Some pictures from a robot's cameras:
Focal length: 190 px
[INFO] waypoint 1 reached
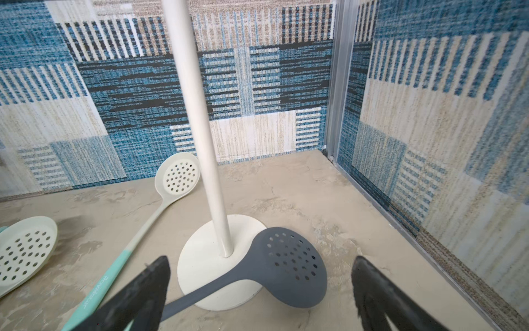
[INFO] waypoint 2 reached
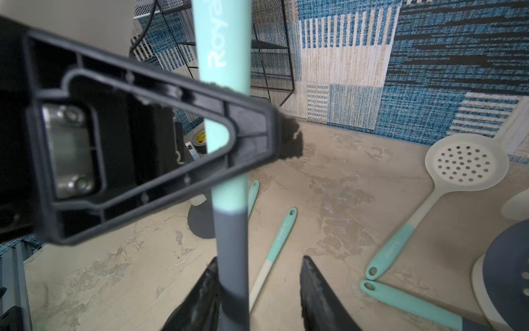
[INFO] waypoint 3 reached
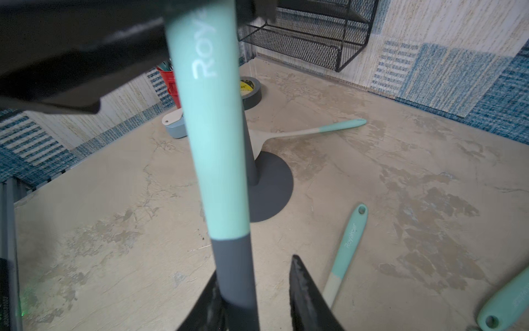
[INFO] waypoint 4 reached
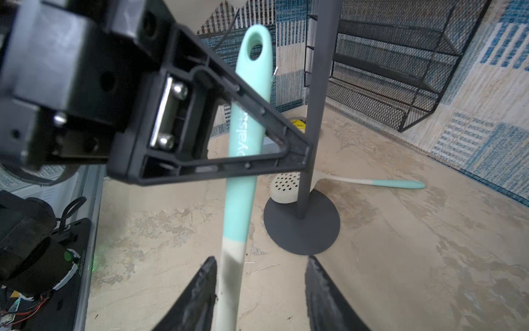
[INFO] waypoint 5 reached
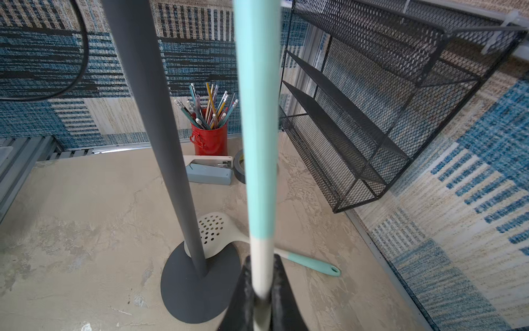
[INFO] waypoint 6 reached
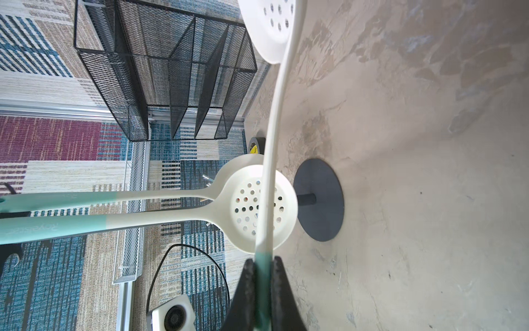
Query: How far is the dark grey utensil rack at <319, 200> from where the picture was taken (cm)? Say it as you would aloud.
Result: thirty-three centimetres
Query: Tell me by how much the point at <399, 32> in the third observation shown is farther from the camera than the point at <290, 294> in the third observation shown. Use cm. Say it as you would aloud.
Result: twenty-nine centimetres
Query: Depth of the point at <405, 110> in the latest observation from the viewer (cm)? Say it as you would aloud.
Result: twenty-one centimetres
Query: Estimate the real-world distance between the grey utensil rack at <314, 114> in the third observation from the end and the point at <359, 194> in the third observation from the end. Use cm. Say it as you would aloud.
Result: twenty-four centimetres
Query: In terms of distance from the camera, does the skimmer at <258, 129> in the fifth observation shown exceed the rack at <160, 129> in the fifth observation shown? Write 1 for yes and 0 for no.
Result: 0
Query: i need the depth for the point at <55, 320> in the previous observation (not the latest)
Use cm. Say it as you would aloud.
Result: twenty-eight centimetres
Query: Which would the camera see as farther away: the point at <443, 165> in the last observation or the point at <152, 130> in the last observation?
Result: the point at <152, 130> in the last observation
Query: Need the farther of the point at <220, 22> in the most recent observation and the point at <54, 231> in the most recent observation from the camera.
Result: the point at <220, 22> in the most recent observation
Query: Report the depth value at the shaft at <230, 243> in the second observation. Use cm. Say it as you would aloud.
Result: eight centimetres
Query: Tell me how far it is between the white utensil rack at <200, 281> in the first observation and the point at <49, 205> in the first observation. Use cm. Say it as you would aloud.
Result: forty-one centimetres
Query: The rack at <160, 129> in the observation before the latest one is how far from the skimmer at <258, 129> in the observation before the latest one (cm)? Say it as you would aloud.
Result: ten centimetres
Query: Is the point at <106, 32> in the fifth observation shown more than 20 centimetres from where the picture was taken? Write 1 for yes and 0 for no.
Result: 1
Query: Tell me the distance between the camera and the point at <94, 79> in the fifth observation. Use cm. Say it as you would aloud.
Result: forty-six centimetres
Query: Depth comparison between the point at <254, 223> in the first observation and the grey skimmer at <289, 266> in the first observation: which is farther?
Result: the point at <254, 223> in the first observation
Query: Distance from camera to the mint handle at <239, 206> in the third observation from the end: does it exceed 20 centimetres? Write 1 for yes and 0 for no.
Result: 0
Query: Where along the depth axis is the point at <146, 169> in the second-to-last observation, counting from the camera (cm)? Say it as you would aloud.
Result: forty-eight centimetres
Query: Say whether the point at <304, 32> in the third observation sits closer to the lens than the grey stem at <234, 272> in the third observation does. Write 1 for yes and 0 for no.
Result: 0
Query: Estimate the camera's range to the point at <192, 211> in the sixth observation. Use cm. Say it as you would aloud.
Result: twenty-two centimetres
